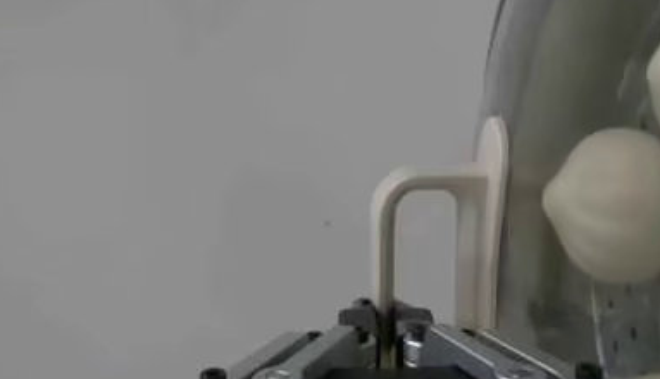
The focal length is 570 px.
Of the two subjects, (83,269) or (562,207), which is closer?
(562,207)

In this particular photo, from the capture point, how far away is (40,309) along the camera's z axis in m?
0.571

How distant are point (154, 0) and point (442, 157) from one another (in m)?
0.294

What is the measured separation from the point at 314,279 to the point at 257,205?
0.297 feet

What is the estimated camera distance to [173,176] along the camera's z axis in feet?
1.754

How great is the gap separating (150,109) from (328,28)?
0.584ft

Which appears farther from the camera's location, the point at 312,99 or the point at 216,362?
the point at 216,362

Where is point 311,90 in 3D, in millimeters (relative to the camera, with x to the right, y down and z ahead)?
(-16, -89, 511)

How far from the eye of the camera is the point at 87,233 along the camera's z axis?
552 millimetres

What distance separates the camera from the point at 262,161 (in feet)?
1.730

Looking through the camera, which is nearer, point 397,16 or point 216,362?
point 397,16

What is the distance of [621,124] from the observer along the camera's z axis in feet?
0.921

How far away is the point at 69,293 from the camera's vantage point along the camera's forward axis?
56.5 cm

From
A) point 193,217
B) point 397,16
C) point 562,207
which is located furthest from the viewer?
point 193,217

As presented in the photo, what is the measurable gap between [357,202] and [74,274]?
285mm

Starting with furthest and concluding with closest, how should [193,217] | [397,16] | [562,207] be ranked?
[193,217], [397,16], [562,207]

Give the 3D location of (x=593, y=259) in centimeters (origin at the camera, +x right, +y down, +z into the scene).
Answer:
(12.6, 3.3, 26.5)

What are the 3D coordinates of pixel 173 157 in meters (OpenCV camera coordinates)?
(-0.145, -0.030, 0.531)

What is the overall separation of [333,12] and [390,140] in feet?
0.407

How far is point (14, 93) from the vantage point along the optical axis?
53.0 cm

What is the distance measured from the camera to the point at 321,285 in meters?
0.552

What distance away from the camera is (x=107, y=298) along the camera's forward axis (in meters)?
0.564

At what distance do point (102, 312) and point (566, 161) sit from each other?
1.531 ft
